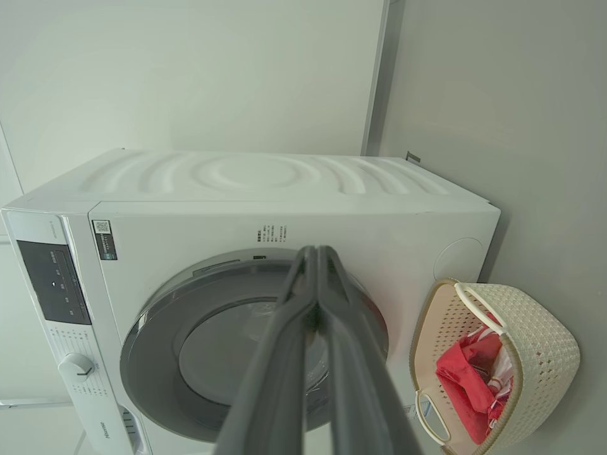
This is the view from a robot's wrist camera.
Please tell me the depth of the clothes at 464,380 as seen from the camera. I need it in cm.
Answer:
44.0cm
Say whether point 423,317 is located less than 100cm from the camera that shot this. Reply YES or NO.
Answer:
YES
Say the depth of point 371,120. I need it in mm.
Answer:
1036mm
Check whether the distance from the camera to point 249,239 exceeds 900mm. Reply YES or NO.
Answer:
NO
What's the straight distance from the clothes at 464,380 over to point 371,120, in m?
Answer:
0.829m
